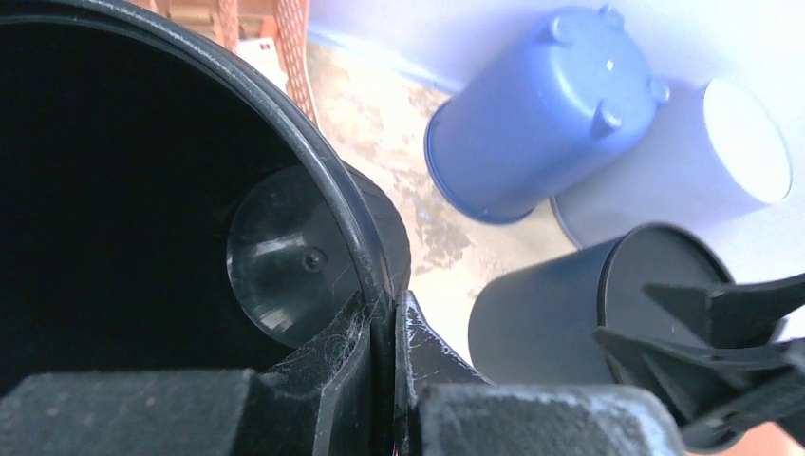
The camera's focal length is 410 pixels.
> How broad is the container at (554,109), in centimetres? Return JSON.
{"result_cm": 19}
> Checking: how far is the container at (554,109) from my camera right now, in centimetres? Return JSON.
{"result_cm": 47}
